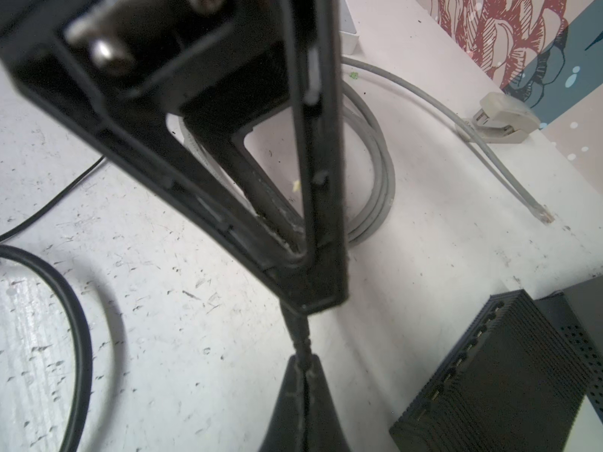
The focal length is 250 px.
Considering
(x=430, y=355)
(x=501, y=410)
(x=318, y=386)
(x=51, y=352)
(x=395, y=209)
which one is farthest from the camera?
(x=395, y=209)

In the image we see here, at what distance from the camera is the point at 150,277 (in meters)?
0.154

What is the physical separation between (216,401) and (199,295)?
55 millimetres

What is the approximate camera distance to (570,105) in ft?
1.184

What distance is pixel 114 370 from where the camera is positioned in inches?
5.22

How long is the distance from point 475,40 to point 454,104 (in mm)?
203

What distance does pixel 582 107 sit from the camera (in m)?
0.353

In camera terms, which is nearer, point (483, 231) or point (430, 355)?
point (430, 355)

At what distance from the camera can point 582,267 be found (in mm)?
261

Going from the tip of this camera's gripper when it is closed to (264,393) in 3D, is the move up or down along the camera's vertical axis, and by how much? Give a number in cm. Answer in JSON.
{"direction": "down", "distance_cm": 4.0}

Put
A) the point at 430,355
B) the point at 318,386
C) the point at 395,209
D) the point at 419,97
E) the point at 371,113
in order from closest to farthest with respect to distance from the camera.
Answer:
the point at 318,386 < the point at 430,355 < the point at 395,209 < the point at 371,113 < the point at 419,97

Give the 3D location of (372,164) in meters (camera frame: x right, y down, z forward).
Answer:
(0.069, -0.056, 0.243)

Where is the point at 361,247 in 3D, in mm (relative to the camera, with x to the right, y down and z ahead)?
(48, 16, 202)

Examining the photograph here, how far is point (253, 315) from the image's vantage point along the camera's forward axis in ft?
0.527

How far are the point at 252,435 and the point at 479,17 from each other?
24.04 inches

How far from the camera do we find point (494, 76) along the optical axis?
0.423 m

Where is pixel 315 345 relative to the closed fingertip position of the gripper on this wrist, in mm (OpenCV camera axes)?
(9, 22, 68)

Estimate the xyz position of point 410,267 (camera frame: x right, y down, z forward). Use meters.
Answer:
(0.089, 0.032, 0.206)

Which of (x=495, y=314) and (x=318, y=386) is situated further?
(x=495, y=314)

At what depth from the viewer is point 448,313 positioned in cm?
19.8

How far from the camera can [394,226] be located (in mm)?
219

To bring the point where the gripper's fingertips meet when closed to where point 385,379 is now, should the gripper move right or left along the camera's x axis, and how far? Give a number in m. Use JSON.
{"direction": "right", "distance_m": 0.055}

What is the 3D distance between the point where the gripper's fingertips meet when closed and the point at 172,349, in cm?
8.8

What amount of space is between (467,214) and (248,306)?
22.5cm

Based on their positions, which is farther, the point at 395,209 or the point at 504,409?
the point at 395,209

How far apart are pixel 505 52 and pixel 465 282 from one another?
1.347 ft
